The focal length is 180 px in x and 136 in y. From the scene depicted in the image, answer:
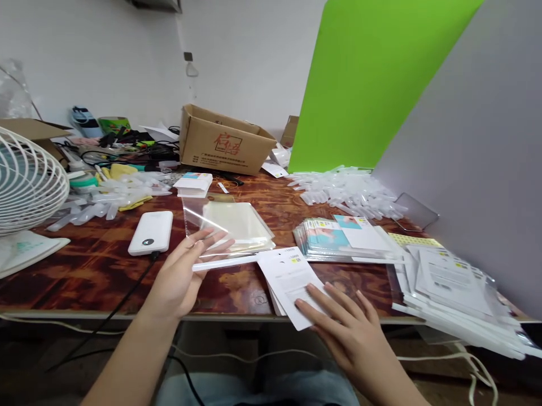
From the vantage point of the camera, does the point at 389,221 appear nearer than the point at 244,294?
No

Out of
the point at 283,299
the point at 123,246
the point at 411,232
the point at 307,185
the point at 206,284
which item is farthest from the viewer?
the point at 307,185

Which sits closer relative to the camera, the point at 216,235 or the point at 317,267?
the point at 216,235

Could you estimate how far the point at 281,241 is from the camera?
42.2 centimetres

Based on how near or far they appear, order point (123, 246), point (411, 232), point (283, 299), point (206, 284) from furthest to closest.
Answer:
point (411, 232) → point (123, 246) → point (206, 284) → point (283, 299)

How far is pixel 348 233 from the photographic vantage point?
0.42 meters

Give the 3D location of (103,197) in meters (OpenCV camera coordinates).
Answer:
(-0.457, -0.022, 0.439)

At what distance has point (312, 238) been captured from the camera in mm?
394

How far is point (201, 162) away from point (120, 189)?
0.27 metres

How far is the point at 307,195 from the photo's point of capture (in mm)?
637

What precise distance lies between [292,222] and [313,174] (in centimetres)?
35.6

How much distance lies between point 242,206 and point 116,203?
340 millimetres

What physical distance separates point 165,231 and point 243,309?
0.26 metres

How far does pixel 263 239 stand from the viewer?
36.2cm

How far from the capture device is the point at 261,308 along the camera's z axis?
279 mm

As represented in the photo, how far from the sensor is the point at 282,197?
61.5 centimetres

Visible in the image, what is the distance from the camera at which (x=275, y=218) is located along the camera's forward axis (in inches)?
19.72

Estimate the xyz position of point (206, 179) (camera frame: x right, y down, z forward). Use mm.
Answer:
(-225, -107, 599)

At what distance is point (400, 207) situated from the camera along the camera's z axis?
0.60 m

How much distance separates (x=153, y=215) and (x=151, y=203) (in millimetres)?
112

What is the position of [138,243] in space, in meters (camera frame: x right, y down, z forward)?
(-0.264, 0.108, 0.325)

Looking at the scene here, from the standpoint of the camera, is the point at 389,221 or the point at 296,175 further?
the point at 296,175

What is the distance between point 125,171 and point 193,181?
216mm
